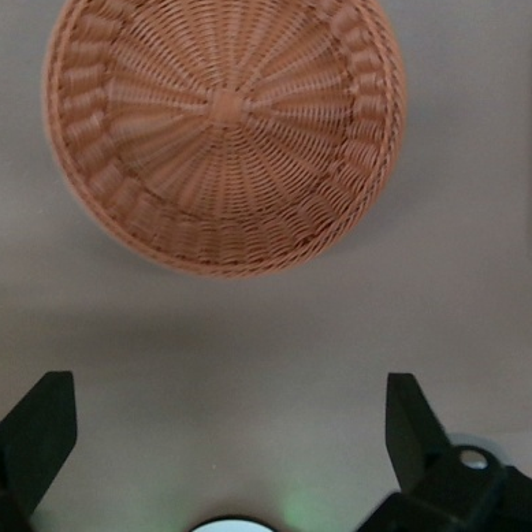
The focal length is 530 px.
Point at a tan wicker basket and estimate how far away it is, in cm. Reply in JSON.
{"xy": [226, 74], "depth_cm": 46.1}
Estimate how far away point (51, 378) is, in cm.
14.0
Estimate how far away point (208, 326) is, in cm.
55.9
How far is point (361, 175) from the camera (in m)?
0.46
